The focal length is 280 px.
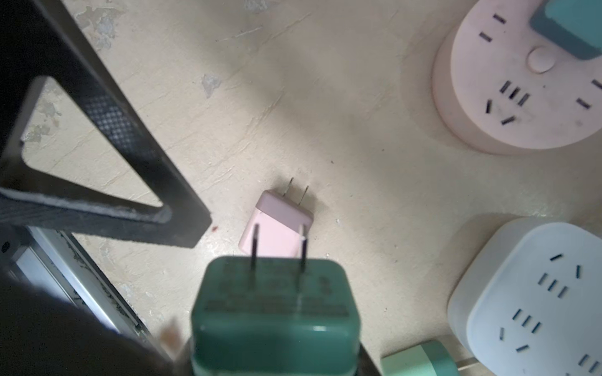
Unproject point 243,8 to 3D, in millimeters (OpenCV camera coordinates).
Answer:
(-48, -136, 223)

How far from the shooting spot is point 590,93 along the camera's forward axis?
184 mm

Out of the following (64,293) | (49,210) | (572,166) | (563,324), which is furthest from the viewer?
(64,293)

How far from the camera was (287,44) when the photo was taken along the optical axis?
0.728ft

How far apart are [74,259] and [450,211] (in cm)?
31.4

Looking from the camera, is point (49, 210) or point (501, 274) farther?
point (501, 274)

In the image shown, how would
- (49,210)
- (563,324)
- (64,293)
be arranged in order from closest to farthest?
(49,210) < (563,324) < (64,293)

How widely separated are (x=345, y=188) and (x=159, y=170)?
0.519 ft

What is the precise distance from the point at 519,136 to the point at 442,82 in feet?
0.179

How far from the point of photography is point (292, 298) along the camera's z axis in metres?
0.069

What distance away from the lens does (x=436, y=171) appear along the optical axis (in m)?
0.217

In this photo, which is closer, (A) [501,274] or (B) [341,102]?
(A) [501,274]

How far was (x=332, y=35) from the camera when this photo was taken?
220 millimetres

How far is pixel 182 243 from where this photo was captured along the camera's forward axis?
3.74 inches

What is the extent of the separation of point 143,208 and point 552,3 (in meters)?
0.226

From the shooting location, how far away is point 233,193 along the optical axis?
0.736ft

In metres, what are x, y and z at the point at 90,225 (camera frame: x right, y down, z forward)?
(-0.067, 0.011, 0.082)

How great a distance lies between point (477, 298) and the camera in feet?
0.619

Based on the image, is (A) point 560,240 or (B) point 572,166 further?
(B) point 572,166

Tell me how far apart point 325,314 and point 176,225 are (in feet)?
0.183

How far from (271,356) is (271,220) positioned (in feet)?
0.438

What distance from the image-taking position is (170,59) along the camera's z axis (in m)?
0.227

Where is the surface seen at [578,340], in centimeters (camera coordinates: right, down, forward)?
(16.0, 8.3, 18.4)
